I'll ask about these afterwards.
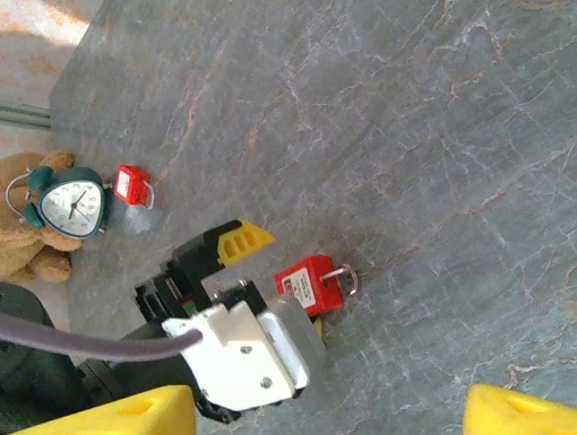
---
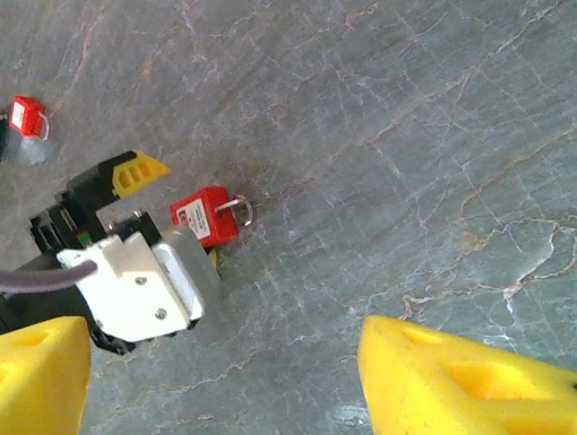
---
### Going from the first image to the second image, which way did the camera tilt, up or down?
Down

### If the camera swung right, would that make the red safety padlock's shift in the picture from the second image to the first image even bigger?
No

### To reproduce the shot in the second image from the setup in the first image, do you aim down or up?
Down

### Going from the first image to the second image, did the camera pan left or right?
Right

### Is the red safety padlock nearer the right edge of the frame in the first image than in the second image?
Yes

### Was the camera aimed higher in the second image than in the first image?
No

